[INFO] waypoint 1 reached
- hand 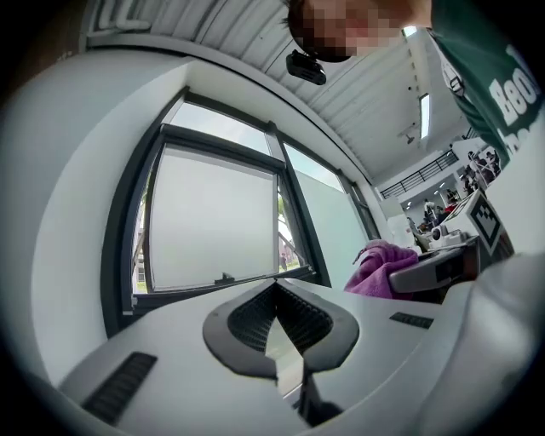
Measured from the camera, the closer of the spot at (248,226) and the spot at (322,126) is the spot at (248,226).
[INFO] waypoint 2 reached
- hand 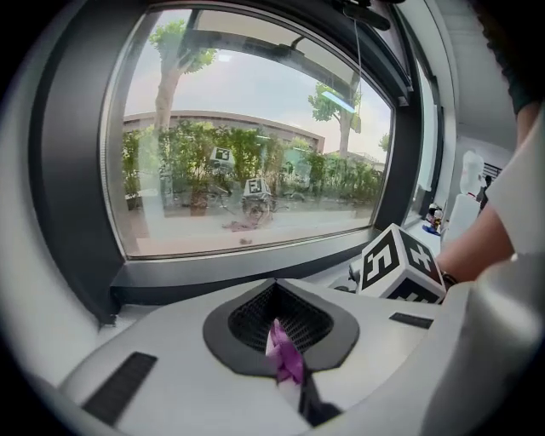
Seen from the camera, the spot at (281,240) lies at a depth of 34 cm.
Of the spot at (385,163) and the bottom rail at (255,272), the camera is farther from the spot at (385,163).
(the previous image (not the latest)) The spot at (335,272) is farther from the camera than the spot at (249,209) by 15 cm.
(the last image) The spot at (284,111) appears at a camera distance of 23 cm.
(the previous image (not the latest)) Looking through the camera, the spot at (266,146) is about 116 cm away.
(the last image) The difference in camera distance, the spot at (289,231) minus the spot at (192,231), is 10 cm.
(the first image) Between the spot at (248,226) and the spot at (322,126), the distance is 166 cm.
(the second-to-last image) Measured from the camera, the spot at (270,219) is 93 cm away.
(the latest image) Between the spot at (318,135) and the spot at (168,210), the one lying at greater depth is the spot at (318,135).
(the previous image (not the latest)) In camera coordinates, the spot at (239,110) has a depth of 104 cm.
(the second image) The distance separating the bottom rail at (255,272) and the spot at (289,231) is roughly 16 cm.
